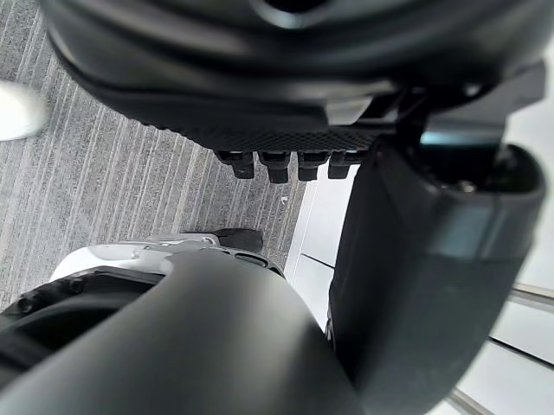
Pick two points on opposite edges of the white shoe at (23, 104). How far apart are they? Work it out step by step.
Real span ~ 10.7 cm
Edge pixels: (23, 86), (23, 137)
Span in the image = 137 - 86 = 51 px
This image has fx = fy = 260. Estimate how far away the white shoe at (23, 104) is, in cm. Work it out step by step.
Distance from the camera = focal length * real span / span in the image = 260 * 10.7 / 51 = 54.5 cm
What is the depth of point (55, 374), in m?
0.046
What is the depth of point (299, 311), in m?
0.080
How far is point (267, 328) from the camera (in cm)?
6.9
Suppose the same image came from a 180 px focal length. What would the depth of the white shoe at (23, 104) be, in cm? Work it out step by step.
Distance from the camera = focal length * real span / span in the image = 180 * 10.7 / 51 = 37.8 cm
